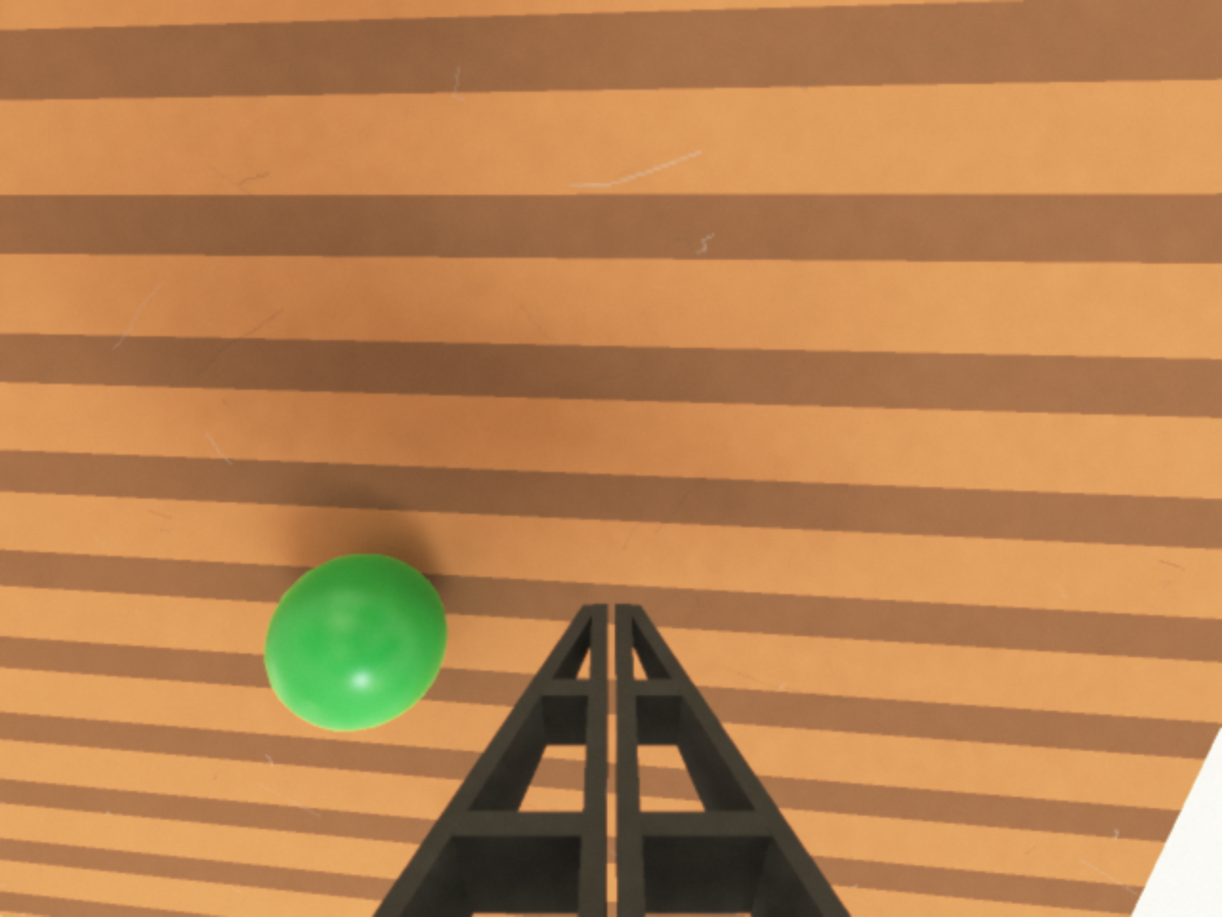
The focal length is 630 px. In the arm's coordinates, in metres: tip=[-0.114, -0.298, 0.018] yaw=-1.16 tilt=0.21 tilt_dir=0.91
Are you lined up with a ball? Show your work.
Ball: pixel (356, 642)
Going straight down, the gripper lands at: (628, 516)
Error right in the picture ≈ -0.043 m
Error up in the picture ≈ -0.011 m
Picture right, in the arm's axes = (cos(yaw), sin(yaw)) = (cos(-1.16), sin(-1.16)) = (0.399, -0.917)
Picture up, in the arm's axes = (-sin(yaw), cos(yaw)) = (0.917, 0.399)
Move = error right · picture right + error up · picture up = -0.043 · (0.399, -0.917) + (-0.011) · (0.917, 0.399) = (-0.027, 0.035) m
Goal = tip + move = (-0.114, -0.298) + (-0.027, 0.035) = (-0.141, -0.263) m
Distance to move = √((-0.027)² + 0.035²) = 0.044 m
Lined up (within 0.02 m)? 0.044 ≥ 0.02, so no
